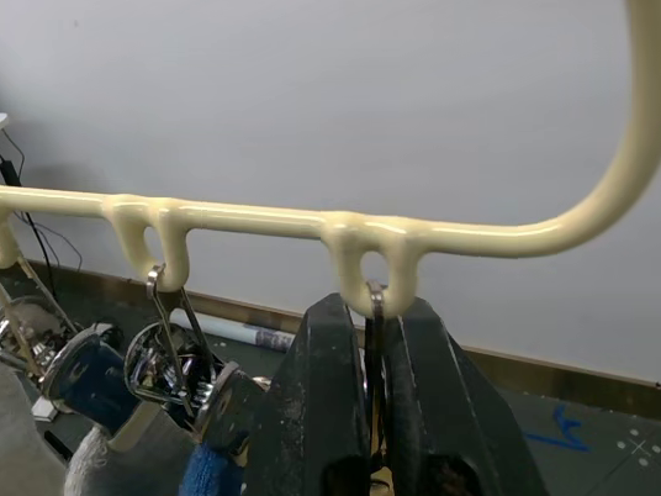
### how far away is point column 374, row 289 from point column 337, row 316
Use millimetres.
8

### From the camera, how far is point column 396, row 248 (millimetres)?
75

### How far from the camera would you say point column 374, row 289 is (millimetres)?
84

### Find the distance between point column 328, row 305 and the camera. Use millimetres.
88

### Please tell me whether point column 412, row 281 or point column 1, row 248 is farther from the camera.
point column 1, row 248

### What's the distance to point column 337, row 316 from the camera position (millimetres)?
84

